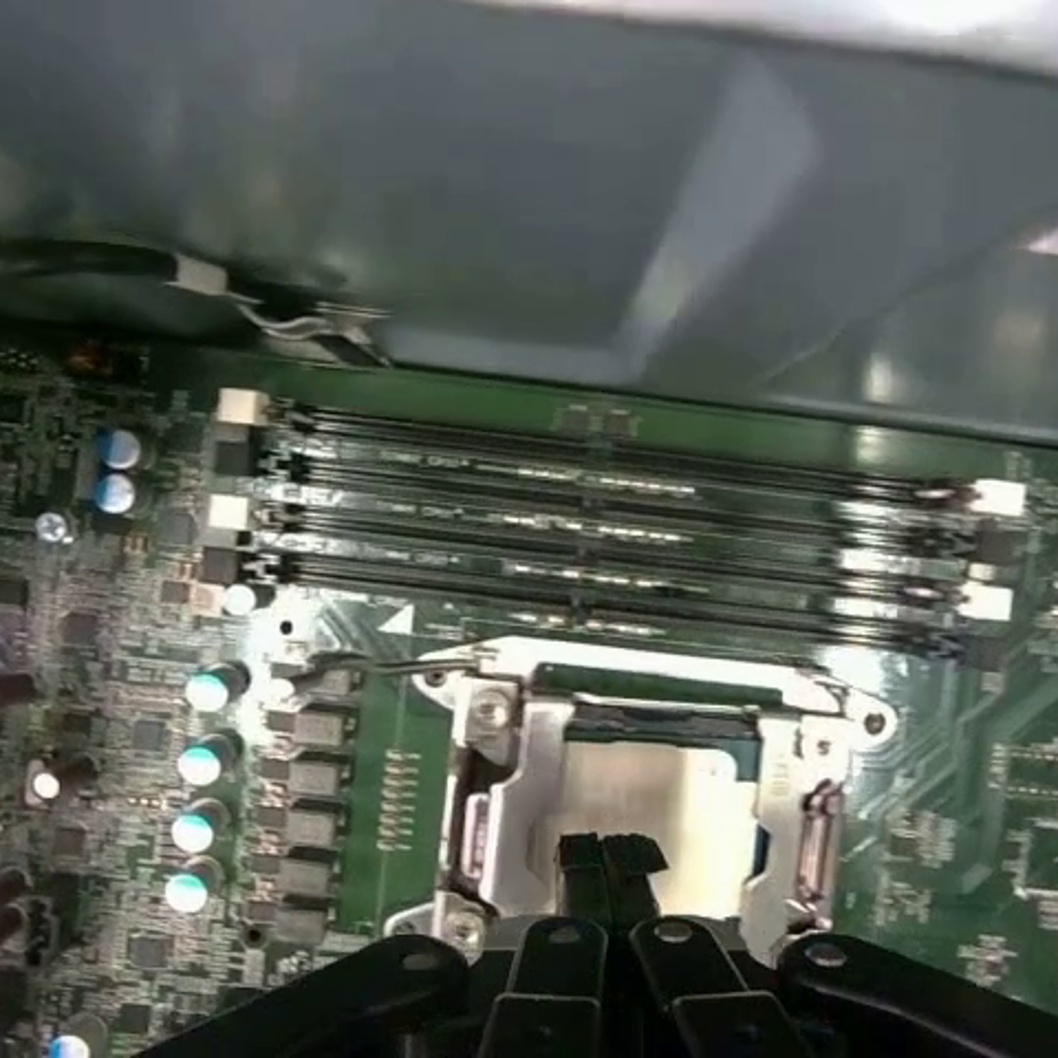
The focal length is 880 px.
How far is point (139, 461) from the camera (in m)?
0.177
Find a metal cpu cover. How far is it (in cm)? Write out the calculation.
Position in the image: (737, 792)
Endpoints: (447, 789), (837, 831)
Span in pixels = sqrt((837 - 447)**2 + (831 - 789)**2) = 392 px
Real span ~ 8.2 cm
Depth = focal length * real span / span in pixels = 880 * 8.2 / 392 = 18.4 cm
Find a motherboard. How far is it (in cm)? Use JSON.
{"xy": [228, 633], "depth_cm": 18.3}
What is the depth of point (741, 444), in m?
0.184
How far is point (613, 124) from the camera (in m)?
0.076
